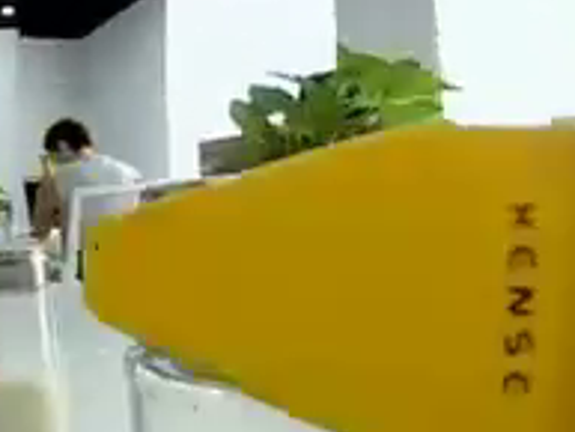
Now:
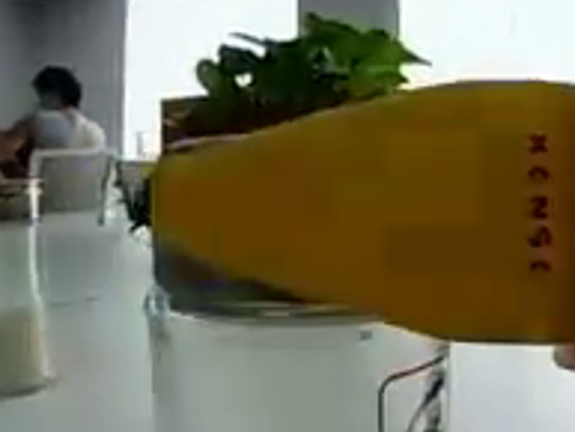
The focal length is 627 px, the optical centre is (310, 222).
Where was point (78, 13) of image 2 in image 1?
[119, 55]
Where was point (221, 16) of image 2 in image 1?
[264, 50]
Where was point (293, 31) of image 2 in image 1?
[333, 58]
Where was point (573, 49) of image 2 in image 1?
out of view
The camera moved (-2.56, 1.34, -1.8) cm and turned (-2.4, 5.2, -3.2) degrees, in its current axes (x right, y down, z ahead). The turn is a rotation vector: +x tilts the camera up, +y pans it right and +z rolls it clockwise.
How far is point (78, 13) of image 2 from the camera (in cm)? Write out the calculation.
In image 1: (119, 55)
Lens distortion: too large to triangulate
Estimated depth ≈ 464.3 cm
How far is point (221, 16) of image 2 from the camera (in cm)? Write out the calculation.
In image 1: (264, 50)
Lens distortion: too large to triangulate
Estimated depth ≈ 353.5 cm
